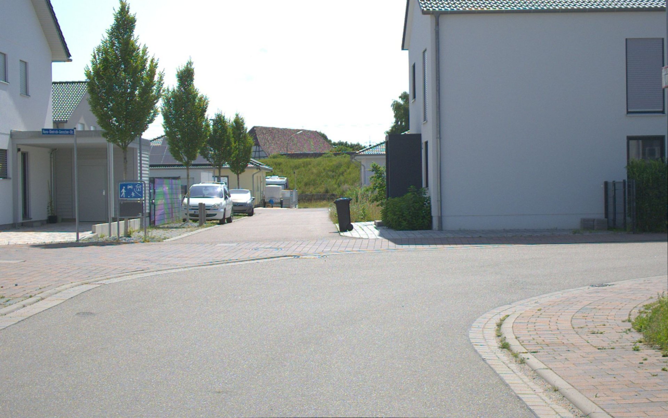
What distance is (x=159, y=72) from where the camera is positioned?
32.7 meters

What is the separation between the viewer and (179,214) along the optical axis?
49688mm

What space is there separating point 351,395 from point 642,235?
21.8 metres

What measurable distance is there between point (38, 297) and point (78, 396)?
24.0 feet

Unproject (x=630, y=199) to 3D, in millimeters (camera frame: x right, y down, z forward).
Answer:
(8230, -134, 32857)

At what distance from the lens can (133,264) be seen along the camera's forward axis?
72.9 ft

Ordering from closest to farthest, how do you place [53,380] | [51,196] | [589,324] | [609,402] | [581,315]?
[609,402]
[53,380]
[589,324]
[581,315]
[51,196]

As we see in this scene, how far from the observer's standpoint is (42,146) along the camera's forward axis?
39.3m

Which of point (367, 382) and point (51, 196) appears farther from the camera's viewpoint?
point (51, 196)

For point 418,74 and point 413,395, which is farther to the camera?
point 418,74

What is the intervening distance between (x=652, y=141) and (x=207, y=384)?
25.8m

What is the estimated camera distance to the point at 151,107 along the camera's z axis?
3228 cm

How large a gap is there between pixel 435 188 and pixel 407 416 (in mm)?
25905

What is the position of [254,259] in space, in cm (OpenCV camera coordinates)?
(-155, 109, 2388)

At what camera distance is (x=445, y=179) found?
3289 centimetres

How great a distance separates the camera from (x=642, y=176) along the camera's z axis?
99.7 ft

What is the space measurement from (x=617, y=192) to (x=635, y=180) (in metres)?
0.59

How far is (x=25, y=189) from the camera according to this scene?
37.1 m

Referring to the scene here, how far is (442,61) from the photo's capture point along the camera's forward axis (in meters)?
32.9

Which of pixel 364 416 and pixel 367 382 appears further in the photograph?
pixel 367 382

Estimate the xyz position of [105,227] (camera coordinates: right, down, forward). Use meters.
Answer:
(-6.49, 0.66, 34.22)

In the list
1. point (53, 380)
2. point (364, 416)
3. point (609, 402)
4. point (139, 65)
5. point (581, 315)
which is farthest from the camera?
point (139, 65)

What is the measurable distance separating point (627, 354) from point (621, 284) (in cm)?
867
